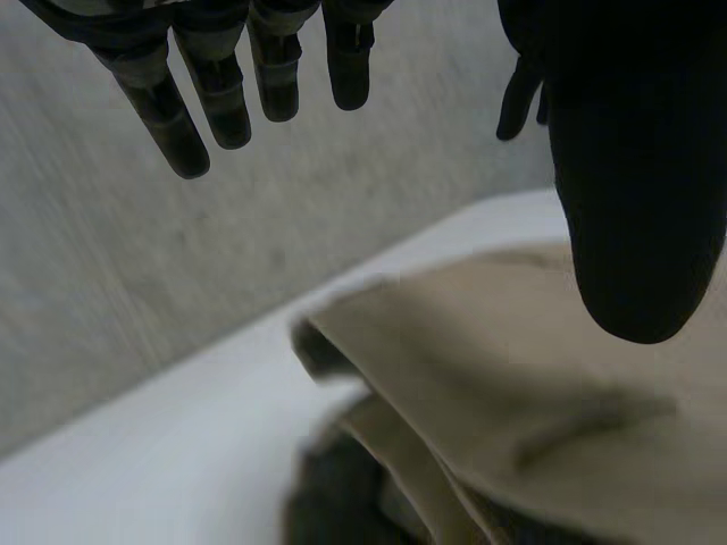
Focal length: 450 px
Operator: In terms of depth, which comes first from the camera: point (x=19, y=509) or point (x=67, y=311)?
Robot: point (x=19, y=509)
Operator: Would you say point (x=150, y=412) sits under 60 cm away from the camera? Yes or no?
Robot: Yes
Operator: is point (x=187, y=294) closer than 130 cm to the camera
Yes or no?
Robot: Yes
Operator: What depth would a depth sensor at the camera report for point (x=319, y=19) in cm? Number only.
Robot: 68.2
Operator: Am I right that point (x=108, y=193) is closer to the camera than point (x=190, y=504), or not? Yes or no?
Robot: No
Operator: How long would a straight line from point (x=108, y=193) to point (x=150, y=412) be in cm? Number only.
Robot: 28.4
